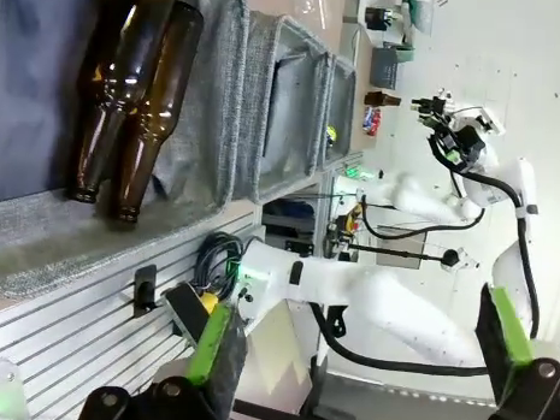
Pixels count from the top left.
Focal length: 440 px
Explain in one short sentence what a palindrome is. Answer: A palindrome is a word or phrase that reads the same forwards and backwards.
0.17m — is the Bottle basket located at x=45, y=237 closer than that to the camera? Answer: No.
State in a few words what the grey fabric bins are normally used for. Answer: Storing and organizing items
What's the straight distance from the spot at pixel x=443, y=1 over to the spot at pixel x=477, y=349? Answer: 2.97m.
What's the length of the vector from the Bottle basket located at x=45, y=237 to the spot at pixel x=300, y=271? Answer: 0.76m.
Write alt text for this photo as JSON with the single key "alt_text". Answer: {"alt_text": "Sideways view from a gripper of brown glass bottles in a grey fabric basket, with white robot arms nearby"}
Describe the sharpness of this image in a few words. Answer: Slightly soft and grainy
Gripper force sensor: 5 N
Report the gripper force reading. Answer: 5 N
